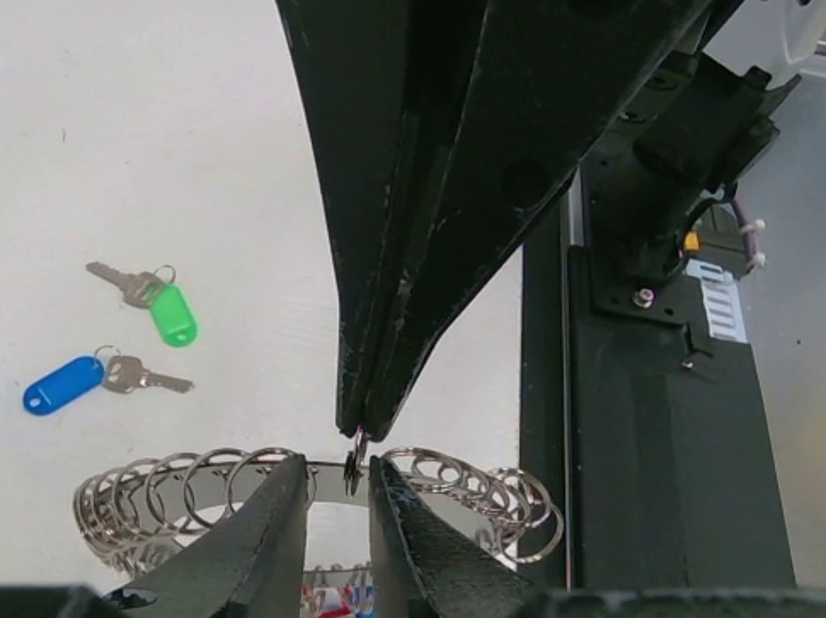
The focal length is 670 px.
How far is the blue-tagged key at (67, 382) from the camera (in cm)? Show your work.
Physical size ≈ 4.8 cm
Endpoints: (26, 407), (101, 363)
Size in pixels = √((101 - 26)² + (407 - 363)²) = 87 px
Depth = focal length × physical size / size in pixels = 670 × 4.8 / 87 = 37.0 cm
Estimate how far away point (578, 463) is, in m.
0.411
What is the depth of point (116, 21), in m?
0.552
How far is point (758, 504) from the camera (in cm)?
40.9
